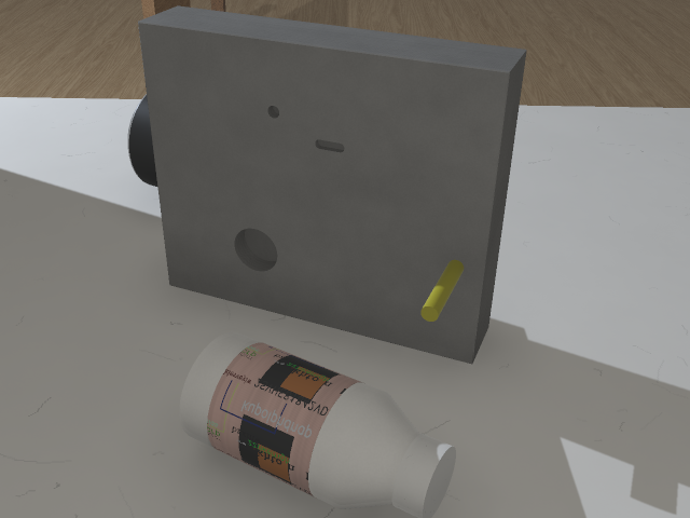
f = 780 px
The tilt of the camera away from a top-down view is 59°.
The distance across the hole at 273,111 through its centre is 0.006 meters.
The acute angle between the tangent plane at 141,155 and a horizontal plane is 90°.
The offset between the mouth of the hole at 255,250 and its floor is 0.012 meters.
